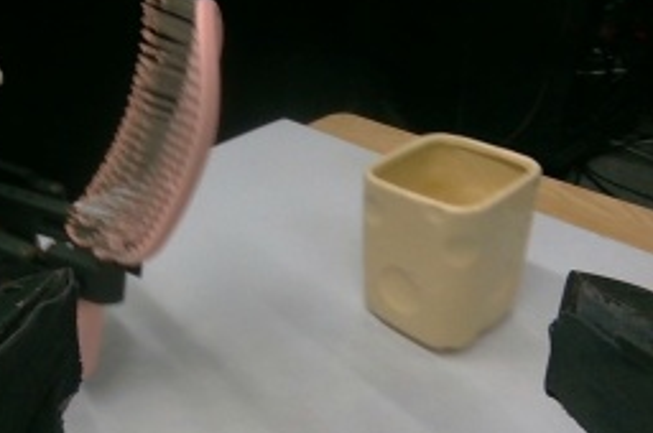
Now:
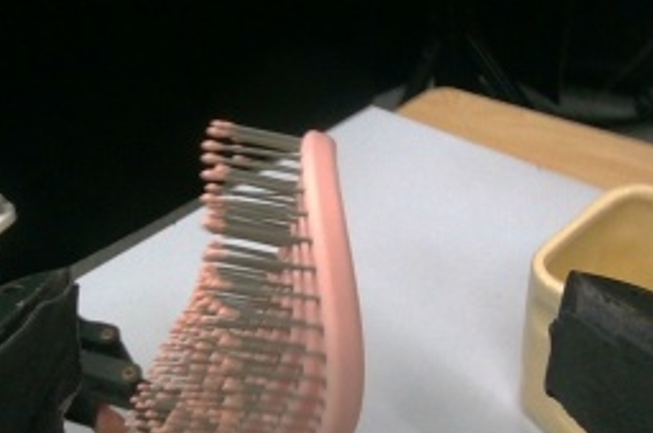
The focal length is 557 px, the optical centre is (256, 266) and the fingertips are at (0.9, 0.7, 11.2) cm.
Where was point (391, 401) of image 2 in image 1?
[271, 304]
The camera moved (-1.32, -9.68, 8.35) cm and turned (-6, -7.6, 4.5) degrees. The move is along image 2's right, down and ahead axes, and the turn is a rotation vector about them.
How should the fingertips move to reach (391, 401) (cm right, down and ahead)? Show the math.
Match in image 1: (271, 304)
Lens distortion: small
Without the rotation = (271, 304) rotated by (6, 7.6, -4.5) degrees = (346, 241)
Parallax in y = 241 - 401 = -160 px
Pixels from centre = 241 - 266 = -25 px
Depth = (focal length · move down - pixels from centre · move ahead) / parallax = (557 · (-9.68) - (-25) · 8.35) / (-160) = (-5391.76 - (-208.75)) / (-160) = -5183.01 / (-160) = 32.4 cm
Right of the camera = (x - centre x) · depth / focal length = (391 - 256) · 32.4 / 557 = 7.9 cm
Down from the camera = (y - centre y) · depth / focal length = (401 - 266) · 32.4 / 557 = 7.9 cm
From the fingertips = (right, down, depth) - fingertips = (7.9, 7.9, 32.4) - (0.9, 0.7, 11.2) = (7.0, 7.2, 21.2) cm
Between the fingers? no
